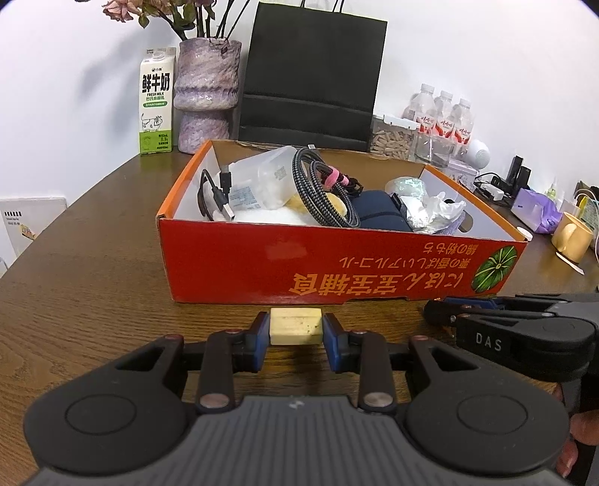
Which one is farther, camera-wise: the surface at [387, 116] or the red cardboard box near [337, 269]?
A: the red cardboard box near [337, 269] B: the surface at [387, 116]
B: the surface at [387, 116]
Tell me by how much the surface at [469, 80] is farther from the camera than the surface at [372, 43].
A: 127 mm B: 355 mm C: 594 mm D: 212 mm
A: 127 mm
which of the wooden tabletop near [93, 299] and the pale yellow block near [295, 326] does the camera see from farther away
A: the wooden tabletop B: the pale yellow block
A: the wooden tabletop
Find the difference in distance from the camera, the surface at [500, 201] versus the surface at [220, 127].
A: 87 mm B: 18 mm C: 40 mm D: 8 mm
A: 87 mm
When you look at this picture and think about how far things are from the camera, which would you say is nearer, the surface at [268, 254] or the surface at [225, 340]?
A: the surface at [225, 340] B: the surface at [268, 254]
A: the surface at [225, 340]
